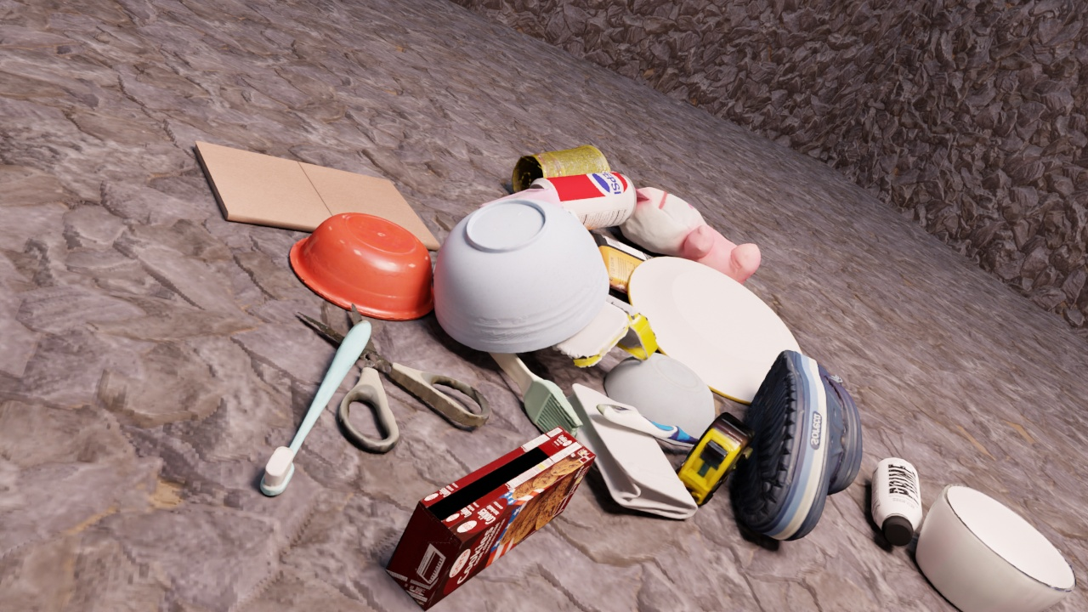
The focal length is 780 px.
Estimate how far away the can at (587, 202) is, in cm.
98.2
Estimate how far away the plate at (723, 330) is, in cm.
87.7
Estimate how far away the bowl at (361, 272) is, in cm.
66.7
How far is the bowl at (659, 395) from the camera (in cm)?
70.0
